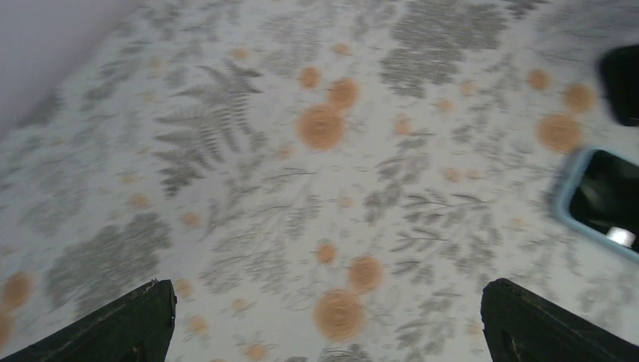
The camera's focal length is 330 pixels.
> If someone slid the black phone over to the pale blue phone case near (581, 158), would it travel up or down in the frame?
Down
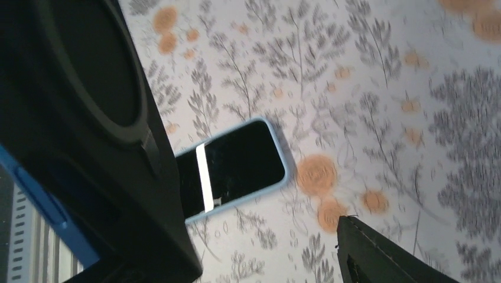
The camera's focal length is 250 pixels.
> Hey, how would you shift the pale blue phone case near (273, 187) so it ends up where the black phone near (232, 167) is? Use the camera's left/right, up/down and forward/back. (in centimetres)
Left 4.1 centimeters, up 1.7 centimeters and forward 1.7 centimeters
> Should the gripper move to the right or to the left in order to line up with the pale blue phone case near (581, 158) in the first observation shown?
Right
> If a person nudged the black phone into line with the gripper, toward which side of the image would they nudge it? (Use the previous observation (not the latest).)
Left
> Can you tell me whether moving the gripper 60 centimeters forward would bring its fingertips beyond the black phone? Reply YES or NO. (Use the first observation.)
YES
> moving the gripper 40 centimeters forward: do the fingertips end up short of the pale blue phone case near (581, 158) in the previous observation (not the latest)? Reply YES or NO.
NO
